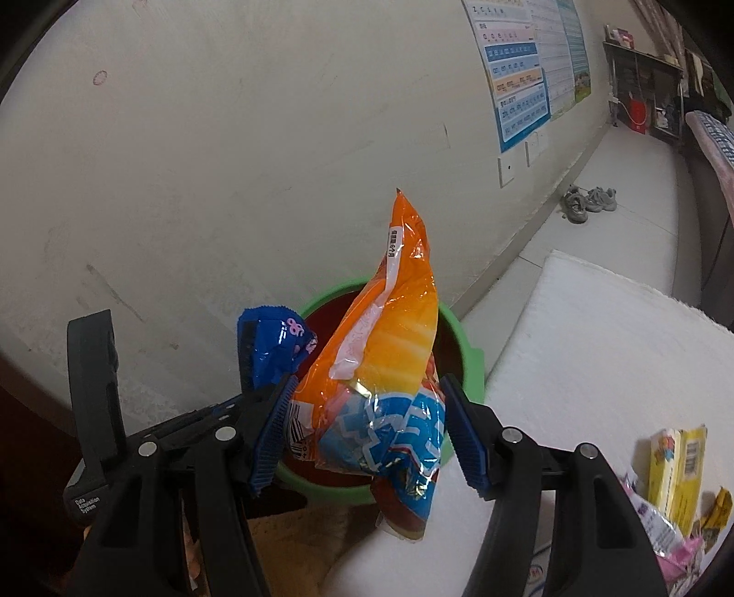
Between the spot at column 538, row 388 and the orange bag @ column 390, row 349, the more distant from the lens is the spot at column 538, row 388.
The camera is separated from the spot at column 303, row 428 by 10.1 cm.
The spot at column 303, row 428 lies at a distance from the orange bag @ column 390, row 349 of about 4.6 cm.
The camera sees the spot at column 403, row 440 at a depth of 9.2 cm.
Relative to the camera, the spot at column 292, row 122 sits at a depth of 30.2 cm.
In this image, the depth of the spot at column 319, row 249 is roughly 42.9 cm.
